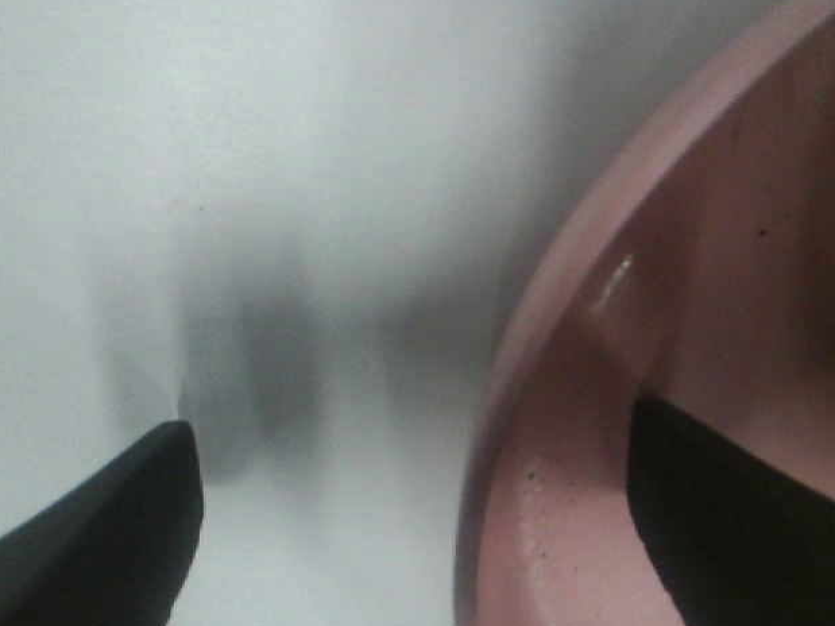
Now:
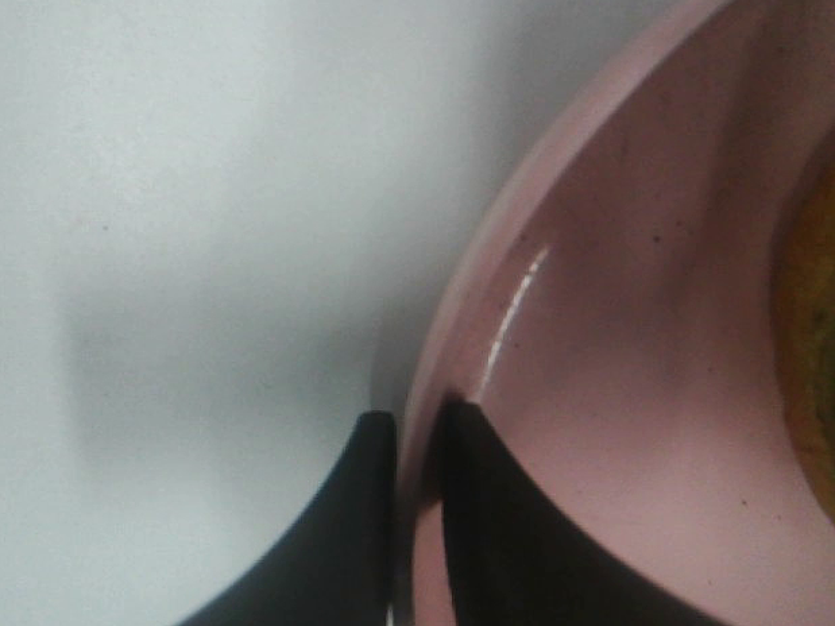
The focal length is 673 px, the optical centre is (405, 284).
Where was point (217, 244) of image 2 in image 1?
[309, 220]
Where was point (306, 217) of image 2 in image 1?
[397, 189]
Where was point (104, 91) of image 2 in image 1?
[195, 69]
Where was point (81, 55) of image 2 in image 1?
[171, 34]
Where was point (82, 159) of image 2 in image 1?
[176, 140]
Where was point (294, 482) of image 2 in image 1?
[391, 460]
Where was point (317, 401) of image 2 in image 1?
[412, 378]
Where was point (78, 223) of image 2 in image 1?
[175, 204]
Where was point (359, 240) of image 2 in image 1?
[451, 210]
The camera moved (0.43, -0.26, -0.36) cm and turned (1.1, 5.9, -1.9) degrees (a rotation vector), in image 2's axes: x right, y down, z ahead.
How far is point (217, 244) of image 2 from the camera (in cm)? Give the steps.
In image 1: (309, 220)
Lens distortion: small
Without the rotation = (309, 220) rotated by (-1.1, -5.9, 1.9) degrees = (239, 227)
Shift in x = 239 − 217 = 22 px
Pixels from centre = 239 − 405 = -166 px
Depth = (focal length × move right − pixels from centre × move ahead) ÷ shift = (673 × 0.43 − (-166) × (-0.36)) ÷ 22 = (289.39 − 59.76) ÷ 22 = 229.63 ÷ 22 = 10.4 cm
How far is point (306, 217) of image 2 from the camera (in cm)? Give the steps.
In image 1: (397, 189)
Lens distortion: small
Without the rotation = (397, 189) rotated by (-1.1, -5.9, 1.9) degrees = (330, 200)
Shift in x = 330 − 306 = 24 px
Pixels from centre = 330 − 405 = -75 px
Depth = (focal length × move right − pixels from centre × move ahead) ÷ shift = (673 × 0.43 − (-75) × (-0.36)) ÷ 24 = (289.39 − 27) ÷ 24 = 262.39 ÷ 24 = 10.9 cm
